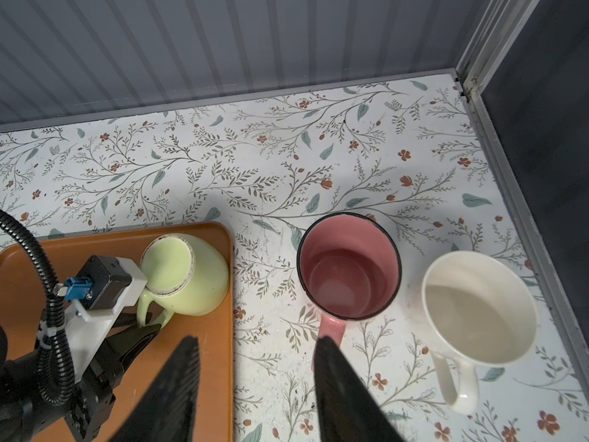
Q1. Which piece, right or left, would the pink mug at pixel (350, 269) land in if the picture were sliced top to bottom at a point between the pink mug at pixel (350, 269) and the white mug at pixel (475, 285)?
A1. left

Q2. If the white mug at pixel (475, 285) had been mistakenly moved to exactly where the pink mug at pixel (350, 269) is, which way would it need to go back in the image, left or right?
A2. right

